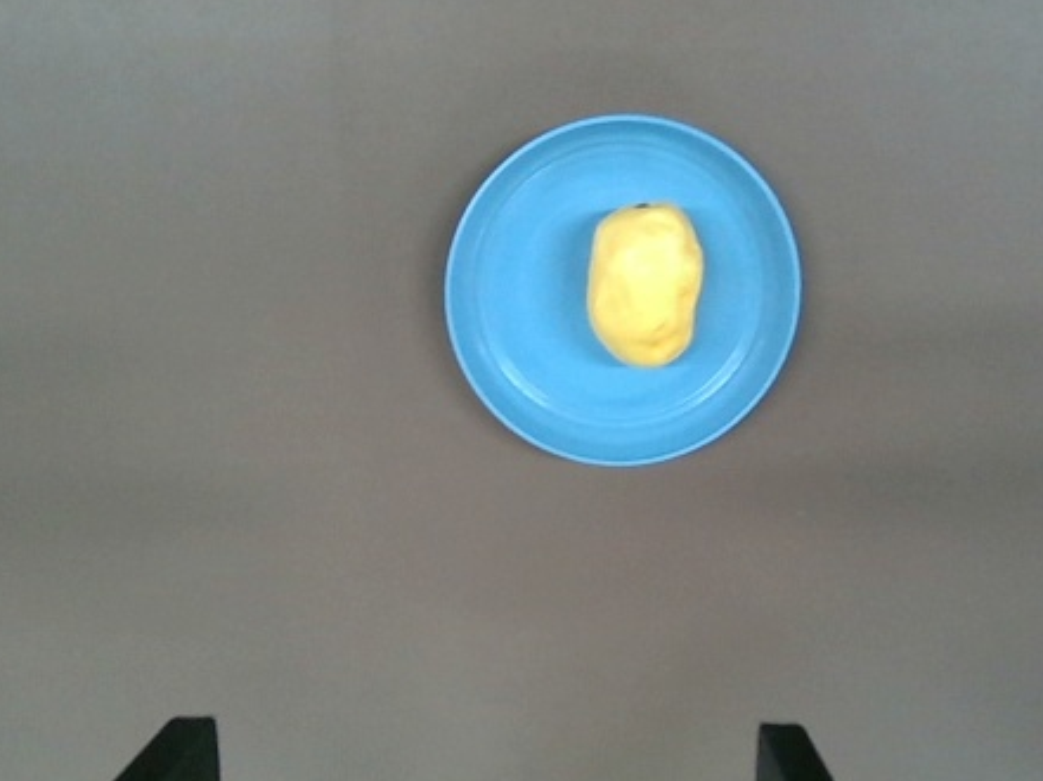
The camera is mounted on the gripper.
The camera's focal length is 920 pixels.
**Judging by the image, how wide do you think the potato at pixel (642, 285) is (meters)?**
0.060 m

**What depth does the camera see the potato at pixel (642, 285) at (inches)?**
18.7 in

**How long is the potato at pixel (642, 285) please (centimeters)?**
8.6 cm

